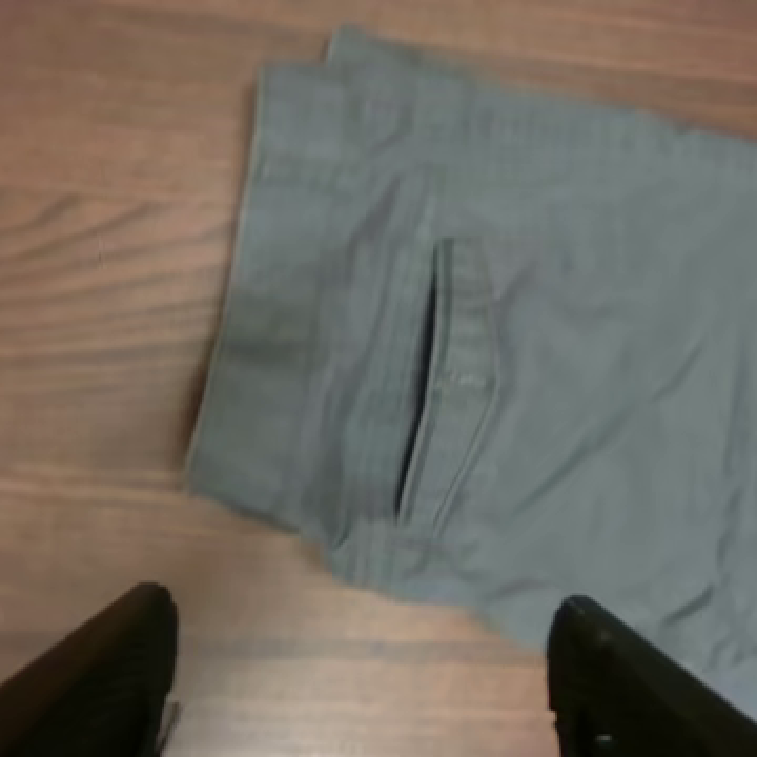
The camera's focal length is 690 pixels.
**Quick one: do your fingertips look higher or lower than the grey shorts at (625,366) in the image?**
lower

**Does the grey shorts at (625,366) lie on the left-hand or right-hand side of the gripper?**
right

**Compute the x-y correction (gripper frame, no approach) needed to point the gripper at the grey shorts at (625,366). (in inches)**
4.6 right, then 2.3 down

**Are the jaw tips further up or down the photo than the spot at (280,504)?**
down

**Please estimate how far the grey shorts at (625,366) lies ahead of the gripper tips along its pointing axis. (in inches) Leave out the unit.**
8.3

